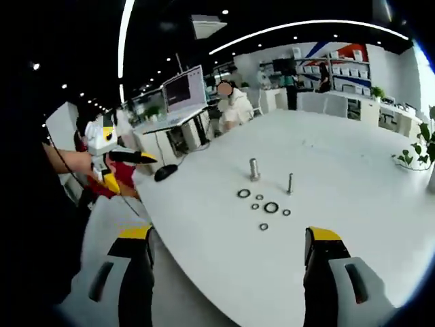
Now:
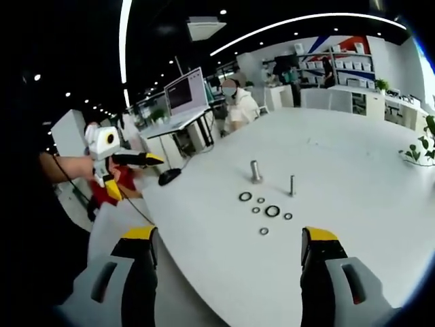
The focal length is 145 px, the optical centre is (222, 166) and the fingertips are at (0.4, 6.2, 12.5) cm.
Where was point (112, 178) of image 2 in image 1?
[110, 172]
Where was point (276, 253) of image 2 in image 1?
[276, 248]
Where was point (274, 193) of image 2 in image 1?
[272, 191]
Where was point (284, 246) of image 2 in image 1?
[284, 242]
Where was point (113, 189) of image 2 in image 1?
[112, 182]
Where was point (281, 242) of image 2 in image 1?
[280, 237]
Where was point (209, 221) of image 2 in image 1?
[208, 217]
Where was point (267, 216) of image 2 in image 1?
[266, 212]
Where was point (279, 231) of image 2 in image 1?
[278, 226]
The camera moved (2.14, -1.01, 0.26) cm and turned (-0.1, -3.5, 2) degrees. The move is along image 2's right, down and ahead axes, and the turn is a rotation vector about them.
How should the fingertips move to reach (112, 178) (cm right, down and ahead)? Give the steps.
In image 1: (110, 172)
Lens distortion: too large to triangulate
Estimated depth ≈ 23.0 cm
Right of the camera ≈ -22.4 cm
Down from the camera ≈ 2.5 cm
Offset = (right, down, depth) − fingertips = (-22.4, 2.5, 23.0) − (0.4, 6.2, 12.5) = (-22.8, -3.7, 10.5) cm
Is that point where the fingertips would close? no
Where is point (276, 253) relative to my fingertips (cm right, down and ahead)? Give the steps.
In image 1: (276, 248)
Lens distortion: large, but it has little effect on this depth
Without the rotation = (276, 248) rotated by (0.1, 3.5, -2) degrees = (289, 248)
Shift in x = 289 − 276 = 13 px
Pixels from centre = 289 − 222 = 67 px
Depth = (focal length × move right − pixels from centre × move ahead) / shift = (145 × 2.14 − 67 × 0.26) / 13 = (310.3 − 17.42) / 13 = 292.88 / 13 = 22.5 cm
Right of the camera ≈ 10.1 cm
Down from the camera ≈ 16.3 cm
Offset = (right, down, depth) − fingertips = (10.1, 16.3, 22.5) − (0.4, 6.2, 12.5) = (9.7, 10.1, 10.0) cm
Is that point where the fingertips would close? no
